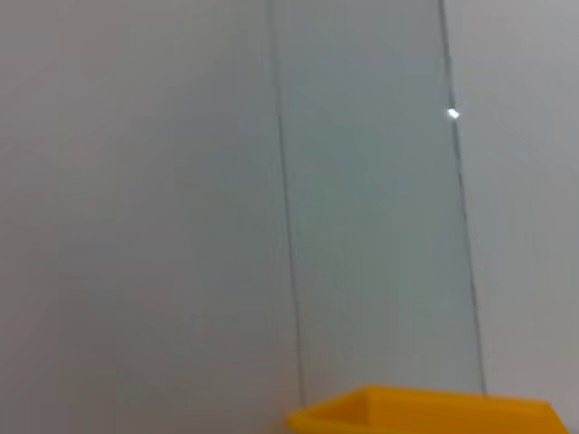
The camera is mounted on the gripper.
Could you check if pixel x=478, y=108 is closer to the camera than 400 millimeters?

No.

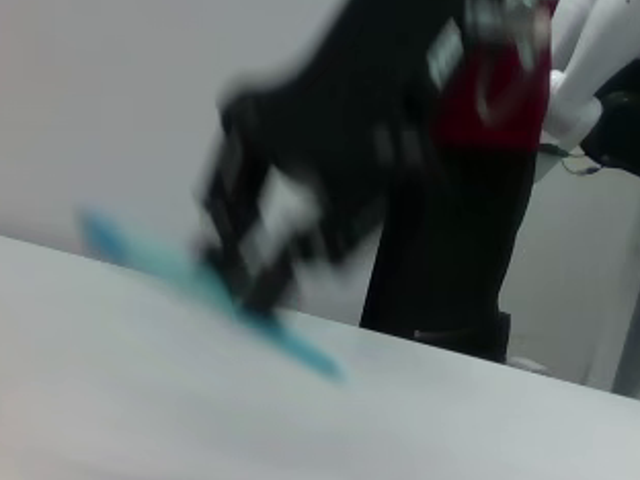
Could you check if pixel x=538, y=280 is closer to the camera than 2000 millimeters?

No.

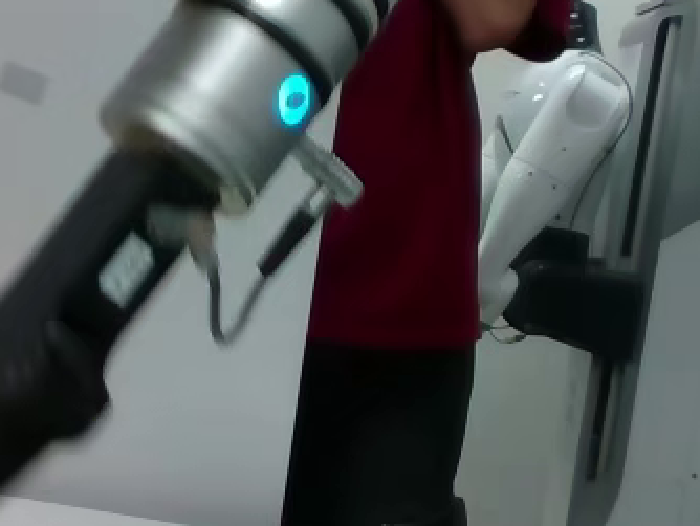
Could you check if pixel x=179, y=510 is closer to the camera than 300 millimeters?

No.

